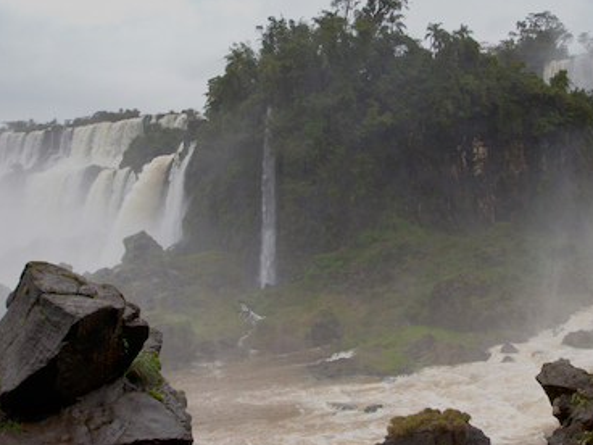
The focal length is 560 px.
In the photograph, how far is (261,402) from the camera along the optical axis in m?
18.3

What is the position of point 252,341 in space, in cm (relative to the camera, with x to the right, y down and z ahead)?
(-201, 577, 2752)

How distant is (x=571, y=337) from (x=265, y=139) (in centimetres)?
2084

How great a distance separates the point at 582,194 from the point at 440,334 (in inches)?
604

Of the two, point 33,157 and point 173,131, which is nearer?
point 173,131

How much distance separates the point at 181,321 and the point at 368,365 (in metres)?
8.81

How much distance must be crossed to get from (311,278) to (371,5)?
55.3 feet

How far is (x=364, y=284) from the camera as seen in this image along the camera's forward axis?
99.0 ft

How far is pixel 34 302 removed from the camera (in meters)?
6.13

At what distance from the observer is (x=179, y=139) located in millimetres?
44928

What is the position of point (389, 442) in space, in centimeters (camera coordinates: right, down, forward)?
(195, 460, 1132)

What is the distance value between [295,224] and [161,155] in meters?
15.8

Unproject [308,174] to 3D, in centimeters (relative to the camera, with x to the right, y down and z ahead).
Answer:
(87, -275, 3326)

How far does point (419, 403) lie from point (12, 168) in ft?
161

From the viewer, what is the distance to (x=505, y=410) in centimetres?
1440

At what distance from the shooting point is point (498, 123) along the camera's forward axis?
32.6 metres

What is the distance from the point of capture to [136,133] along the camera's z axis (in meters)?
49.2

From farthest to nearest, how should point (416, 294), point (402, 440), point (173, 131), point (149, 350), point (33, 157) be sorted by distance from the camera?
point (33, 157)
point (173, 131)
point (416, 294)
point (402, 440)
point (149, 350)

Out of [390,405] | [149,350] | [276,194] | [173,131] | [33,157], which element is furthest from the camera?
[33,157]

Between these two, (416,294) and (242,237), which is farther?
(242,237)

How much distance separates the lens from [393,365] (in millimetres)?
21499

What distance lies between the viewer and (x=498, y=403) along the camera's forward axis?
15.1m

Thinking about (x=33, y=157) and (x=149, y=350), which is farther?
(x=33, y=157)
